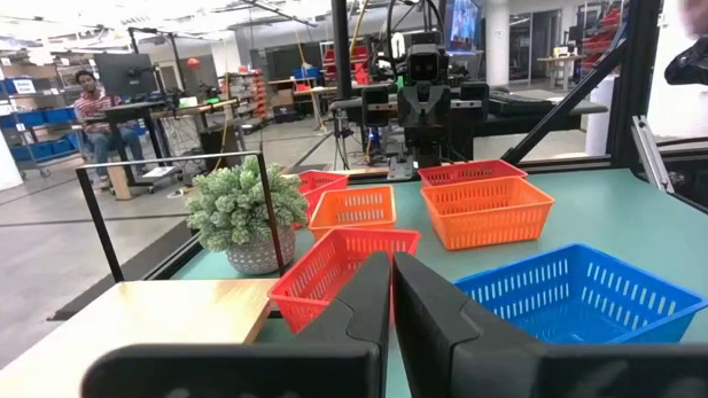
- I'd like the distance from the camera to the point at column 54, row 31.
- The point at column 54, row 31 sits about 154.0 inches away.
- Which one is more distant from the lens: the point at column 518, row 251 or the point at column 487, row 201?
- the point at column 487, row 201
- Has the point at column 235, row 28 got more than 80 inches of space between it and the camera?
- Yes
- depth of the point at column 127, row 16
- Approximately 152.8 inches.
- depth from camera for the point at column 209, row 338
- About 13.0 inches from the camera.
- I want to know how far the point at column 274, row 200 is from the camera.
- I'd estimate 18.3 inches.
